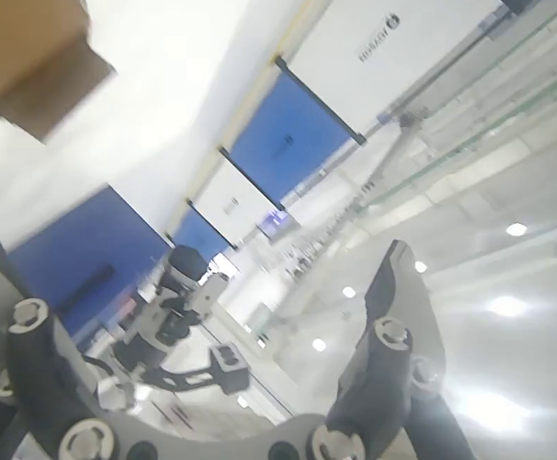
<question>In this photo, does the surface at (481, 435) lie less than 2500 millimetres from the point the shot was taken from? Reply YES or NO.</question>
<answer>NO</answer>
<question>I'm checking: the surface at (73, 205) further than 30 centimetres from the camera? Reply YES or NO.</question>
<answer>YES</answer>
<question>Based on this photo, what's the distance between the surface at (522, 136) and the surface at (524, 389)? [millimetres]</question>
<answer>I'd say 3309 millimetres.</answer>
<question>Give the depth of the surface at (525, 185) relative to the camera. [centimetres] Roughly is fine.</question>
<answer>Approximately 499 centimetres.</answer>
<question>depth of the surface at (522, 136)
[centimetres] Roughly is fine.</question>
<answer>Depth: 506 centimetres.</answer>
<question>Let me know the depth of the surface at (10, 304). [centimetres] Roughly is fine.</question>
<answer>Maybe 8 centimetres.</answer>
